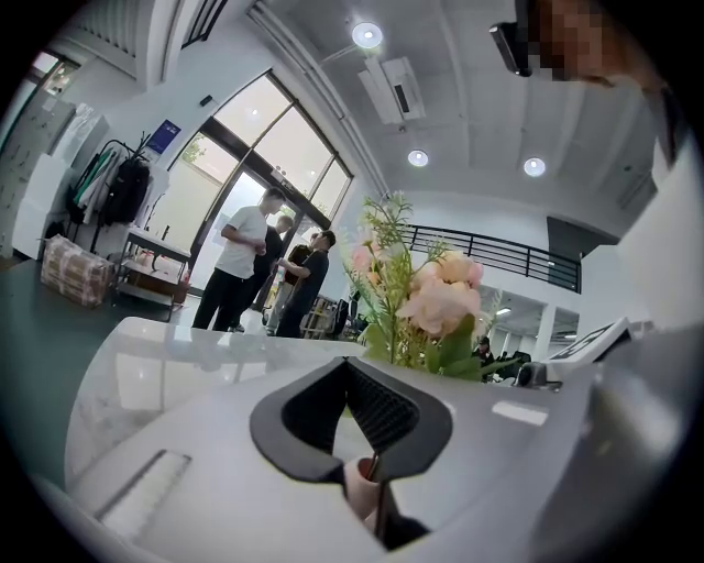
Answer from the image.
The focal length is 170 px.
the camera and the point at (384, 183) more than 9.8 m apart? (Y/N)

N.

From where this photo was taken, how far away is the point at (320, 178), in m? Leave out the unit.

3.584

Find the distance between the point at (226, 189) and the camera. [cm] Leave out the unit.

216.2

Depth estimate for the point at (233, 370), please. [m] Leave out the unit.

0.312

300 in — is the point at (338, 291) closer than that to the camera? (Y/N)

Y.

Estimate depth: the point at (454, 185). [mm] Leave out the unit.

3925

